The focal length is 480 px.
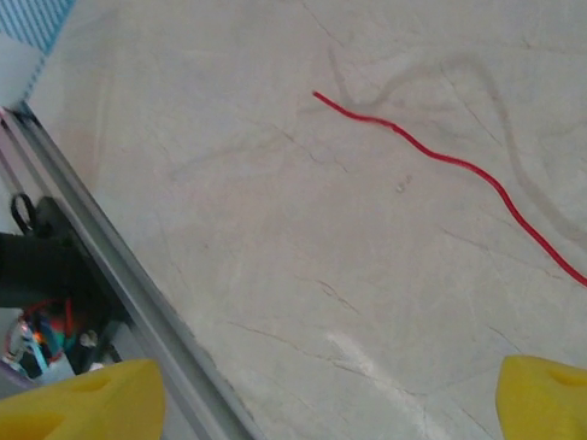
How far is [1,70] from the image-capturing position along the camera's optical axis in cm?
61.0

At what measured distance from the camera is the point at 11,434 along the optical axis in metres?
0.08

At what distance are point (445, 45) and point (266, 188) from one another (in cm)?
14.0

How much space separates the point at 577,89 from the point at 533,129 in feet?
0.08

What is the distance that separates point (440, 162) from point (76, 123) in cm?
40.6

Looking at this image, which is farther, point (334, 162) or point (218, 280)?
point (218, 280)

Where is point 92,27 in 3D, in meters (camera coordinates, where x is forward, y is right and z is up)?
(0.526, -0.222, 0.213)

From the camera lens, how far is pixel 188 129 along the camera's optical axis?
379 millimetres

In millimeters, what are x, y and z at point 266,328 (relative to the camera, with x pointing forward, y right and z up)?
(291, -16, -66)

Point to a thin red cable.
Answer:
[487, 176]

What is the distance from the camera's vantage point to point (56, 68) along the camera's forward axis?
565 millimetres

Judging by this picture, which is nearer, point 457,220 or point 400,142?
point 457,220

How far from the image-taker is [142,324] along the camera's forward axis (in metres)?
0.37

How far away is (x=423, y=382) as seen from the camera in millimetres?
224

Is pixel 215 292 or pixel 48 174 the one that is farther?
pixel 48 174

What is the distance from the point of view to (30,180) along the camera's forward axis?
541 millimetres

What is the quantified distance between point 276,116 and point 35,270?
237mm

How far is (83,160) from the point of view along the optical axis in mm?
477
